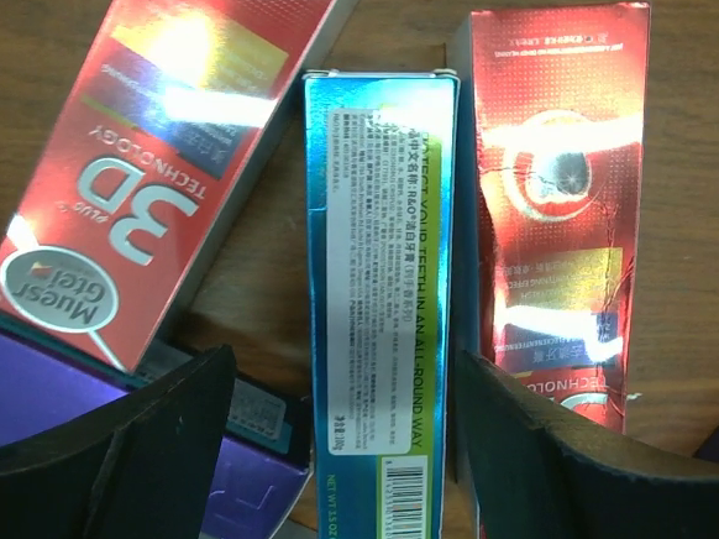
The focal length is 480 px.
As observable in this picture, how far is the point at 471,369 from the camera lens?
0.129 m

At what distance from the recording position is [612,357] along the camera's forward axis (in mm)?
169

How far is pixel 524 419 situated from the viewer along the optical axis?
3.47 inches

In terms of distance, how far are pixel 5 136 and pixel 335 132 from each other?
0.434ft

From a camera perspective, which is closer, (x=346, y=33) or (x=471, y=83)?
(x=471, y=83)

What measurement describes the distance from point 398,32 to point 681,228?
144 millimetres

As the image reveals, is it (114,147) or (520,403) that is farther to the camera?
(114,147)

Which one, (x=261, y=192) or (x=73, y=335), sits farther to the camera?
(x=261, y=192)

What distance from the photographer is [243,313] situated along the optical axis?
7.98 inches

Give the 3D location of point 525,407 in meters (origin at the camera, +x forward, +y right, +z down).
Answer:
(0.094, 0.033, 0.027)

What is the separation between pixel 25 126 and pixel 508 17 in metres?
0.178

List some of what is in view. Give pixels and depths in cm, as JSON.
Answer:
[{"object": "bench", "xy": [268, 245], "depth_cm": 19.7}, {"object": "blue toothpaste carton", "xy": [382, 263], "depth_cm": 15.9}]

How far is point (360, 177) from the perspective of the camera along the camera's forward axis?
6.01 inches

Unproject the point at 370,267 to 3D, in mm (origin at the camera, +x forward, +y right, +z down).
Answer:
(159, 4, -1)

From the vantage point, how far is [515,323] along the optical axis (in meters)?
0.164

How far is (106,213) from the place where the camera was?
0.155 m

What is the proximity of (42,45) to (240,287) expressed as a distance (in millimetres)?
114

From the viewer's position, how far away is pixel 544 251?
0.523 feet
